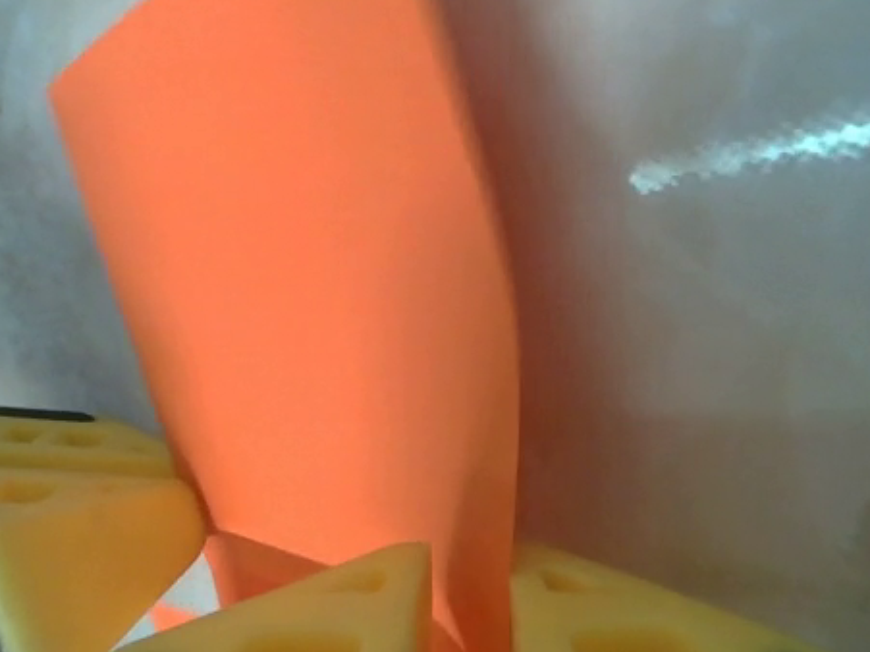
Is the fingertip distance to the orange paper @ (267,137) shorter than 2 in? No
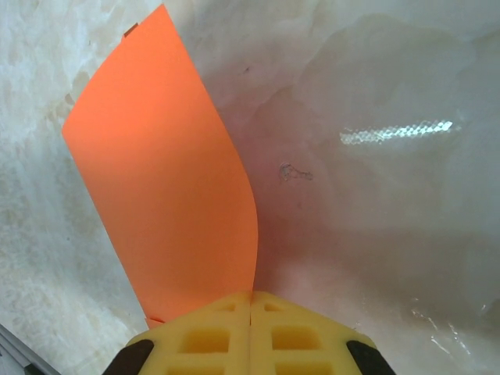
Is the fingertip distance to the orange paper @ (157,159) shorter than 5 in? Yes
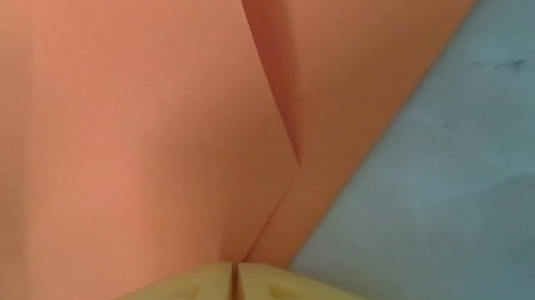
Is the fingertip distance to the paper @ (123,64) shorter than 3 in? Yes
